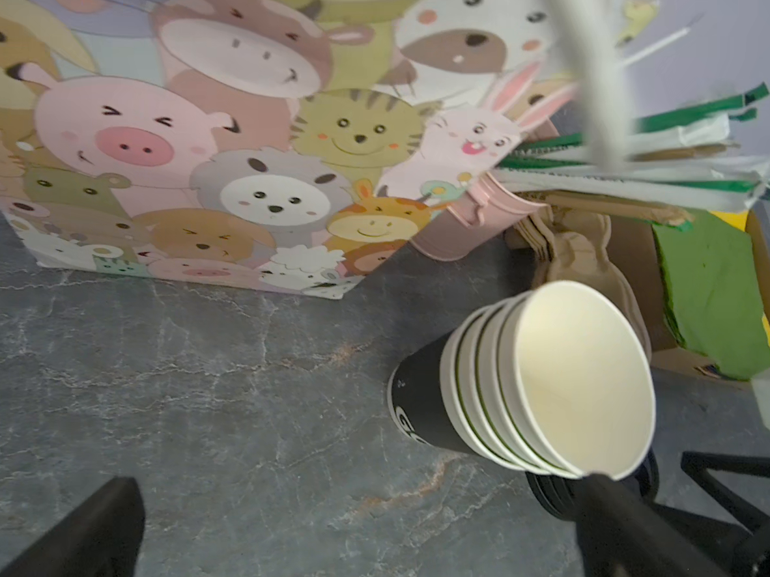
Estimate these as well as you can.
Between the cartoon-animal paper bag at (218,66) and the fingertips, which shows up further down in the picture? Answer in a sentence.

In the picture, the fingertips appear further down.

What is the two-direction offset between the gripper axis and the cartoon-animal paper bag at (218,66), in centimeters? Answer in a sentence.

To line the gripper up with the cartoon-animal paper bag at (218,66) in its own frame, it should move 4.0 cm to the left and 7.5 cm up.

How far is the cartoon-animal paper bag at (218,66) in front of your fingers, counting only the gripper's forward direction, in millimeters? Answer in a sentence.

The gripper's remaining advance to be level with the cartoon-animal paper bag at (218,66) is 89 mm.

